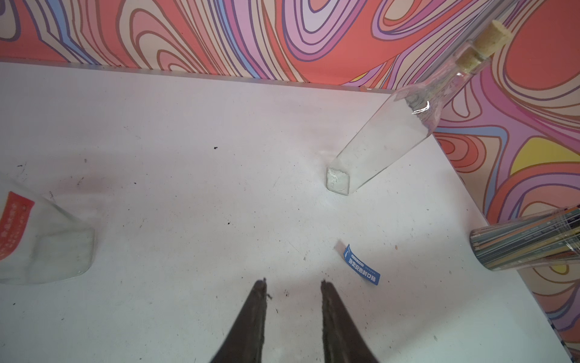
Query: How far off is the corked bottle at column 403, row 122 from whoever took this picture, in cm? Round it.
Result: Roughly 24 cm from the viewpoint.
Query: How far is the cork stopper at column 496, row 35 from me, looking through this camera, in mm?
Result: 172 mm or so.
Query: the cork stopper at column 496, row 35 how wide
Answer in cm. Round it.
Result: It's about 2 cm across.
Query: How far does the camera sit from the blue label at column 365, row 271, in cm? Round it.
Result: Maybe 33 cm.
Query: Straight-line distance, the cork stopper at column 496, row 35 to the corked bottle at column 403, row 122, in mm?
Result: The distance is about 97 mm.
